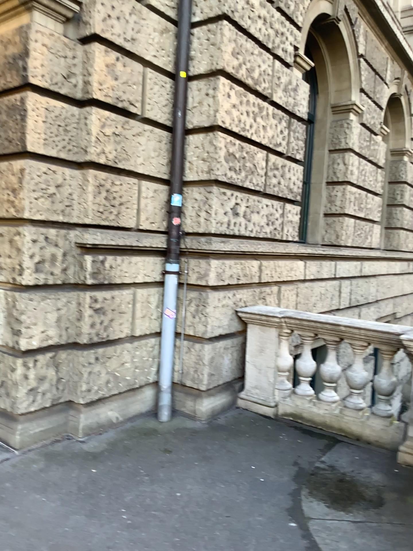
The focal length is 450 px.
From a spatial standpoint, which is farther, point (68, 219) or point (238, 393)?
point (238, 393)

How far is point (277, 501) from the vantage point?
9.99 feet

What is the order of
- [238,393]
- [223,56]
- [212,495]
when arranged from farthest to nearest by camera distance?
[238,393], [223,56], [212,495]

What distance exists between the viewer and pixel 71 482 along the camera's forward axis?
3.12 m

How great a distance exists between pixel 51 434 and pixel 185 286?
5.78 feet

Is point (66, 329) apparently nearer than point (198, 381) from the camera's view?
Yes

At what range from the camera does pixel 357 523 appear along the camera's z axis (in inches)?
112

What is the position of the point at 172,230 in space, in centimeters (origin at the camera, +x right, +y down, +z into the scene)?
(-33, -39, 450)

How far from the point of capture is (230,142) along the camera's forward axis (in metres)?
4.59

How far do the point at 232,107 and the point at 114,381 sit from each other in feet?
9.49

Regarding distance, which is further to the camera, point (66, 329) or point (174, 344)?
point (174, 344)

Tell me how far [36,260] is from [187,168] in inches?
65.1

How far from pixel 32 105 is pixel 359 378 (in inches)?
143

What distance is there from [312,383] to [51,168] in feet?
10.2

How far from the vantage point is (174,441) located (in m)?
3.85

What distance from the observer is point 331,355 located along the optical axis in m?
4.37

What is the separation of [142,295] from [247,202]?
1495 mm

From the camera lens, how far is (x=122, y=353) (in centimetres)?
422

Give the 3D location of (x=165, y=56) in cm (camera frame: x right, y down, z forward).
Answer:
(-38, -201, 427)

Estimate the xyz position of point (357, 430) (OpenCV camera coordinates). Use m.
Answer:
(1.38, 1.46, 4.12)

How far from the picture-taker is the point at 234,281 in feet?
15.7

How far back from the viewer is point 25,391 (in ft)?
11.9

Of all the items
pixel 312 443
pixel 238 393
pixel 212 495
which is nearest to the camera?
pixel 212 495
